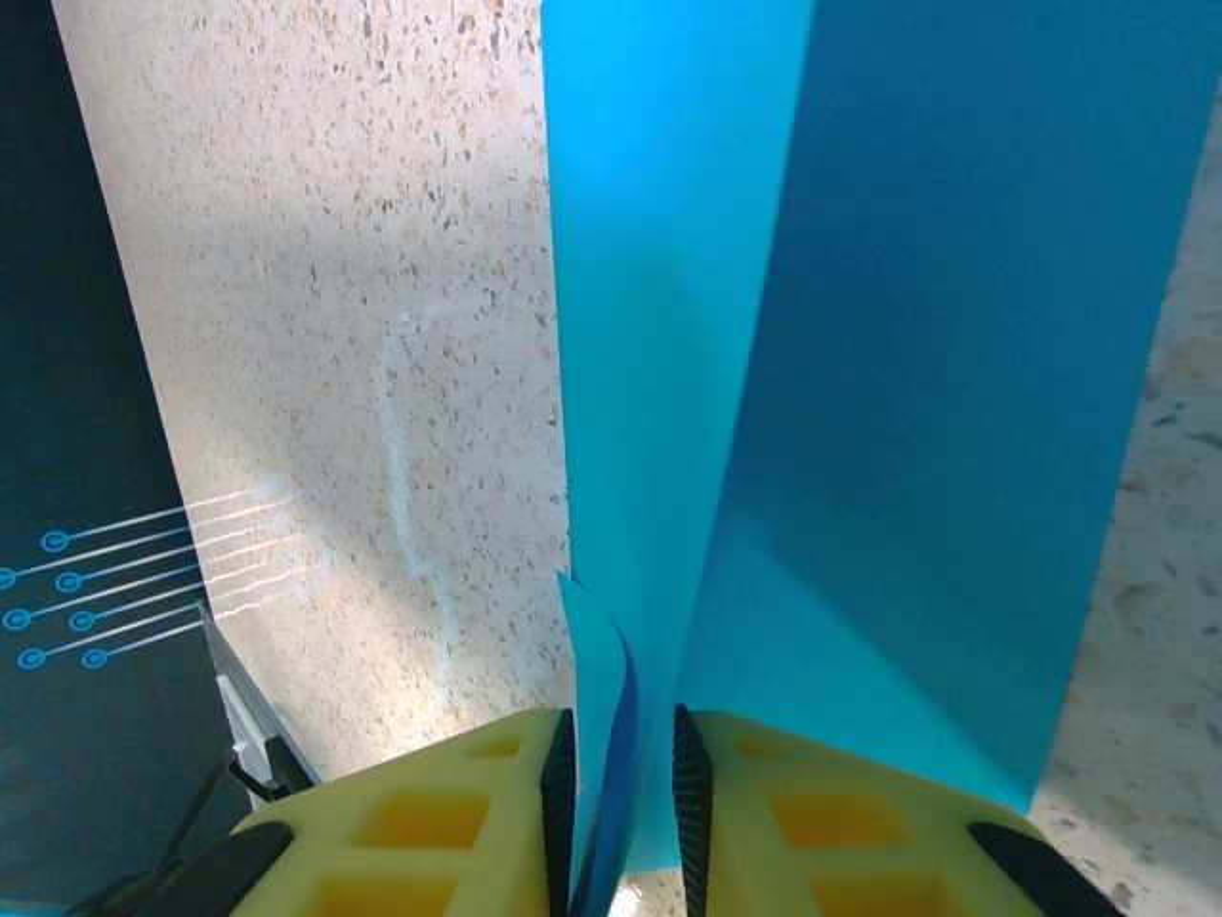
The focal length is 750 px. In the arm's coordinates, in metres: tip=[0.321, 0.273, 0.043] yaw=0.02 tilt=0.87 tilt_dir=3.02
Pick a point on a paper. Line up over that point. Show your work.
Paper: pixel (842, 383)
Spot straight below the gripper: (767, 658)
Gap right in the picture: about 0.008 m
Gap up in the picture: about 0.043 m
Picture right, in the arm's axes = (cos(yaw), sin(yaw)) = (cos(0.02), sin(0.02)) = (1.000, 0.020)
Picture up, in the arm's axes = (-sin(yaw), cos(yaw)) = (-0.020, 1.000)
Move = gap right * picture right + gap up * picture up = 0.008 * (1.000, 0.020) + 0.043 * (-0.020, 1.000) = (0.007, 0.043) m
Target = tip + move = (0.321, 0.273) + (0.007, 0.043) = (0.328, 0.316) m
Length of the move = sqrt(0.007^2 + 0.043^2) = 0.044 m
Lined up already (within 0.02 m)? 0.044 >= 0.02, so no
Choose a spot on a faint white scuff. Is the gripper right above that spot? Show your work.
Faint white scuff: pixel (401, 478)
Spot straight below the gripper: (767, 658)
Gap right in the picture: about -0.142 m
Gap up in the picture: about -0.013 m (measured in the arm's xy plane; from this camera angle, the point appears above the landing spot)
Picture right, in the arm's axes = (cos(yaw), sin(yaw)) = (cos(0.02), sin(0.02)) = (1.000, 0.020)
Picture up, in the arm's axes = (-sin(yaw), cos(yaw)) = (-0.020, 1.000)
Move = gap right * picture right + gap up * picture up = -0.142 * (1.000, 0.020) + (-0.013) * (-0.020, 1.000) = (-0.142, -0.016) m
Target = tip + move = (0.321, 0.273) + (-0.142, -0.016) = (0.179, 0.257) m
Length of the move = sqrt((-0.142)^2 + (-0.016)^2) = 0.143 m
Lined up (within 0.02 m)? 0.143 >= 0.02, so no
